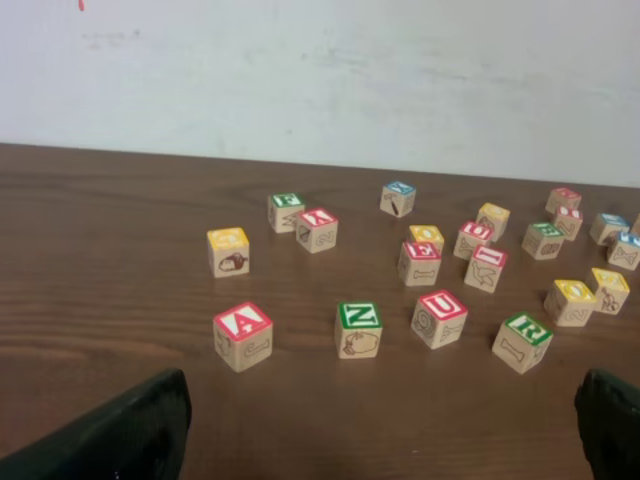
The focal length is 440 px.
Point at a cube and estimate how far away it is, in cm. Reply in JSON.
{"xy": [440, 312], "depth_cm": 33.3}
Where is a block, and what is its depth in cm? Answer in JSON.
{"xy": [242, 326], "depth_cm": 29.0}
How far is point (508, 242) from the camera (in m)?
0.505
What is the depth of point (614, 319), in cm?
40.9
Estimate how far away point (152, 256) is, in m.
0.385
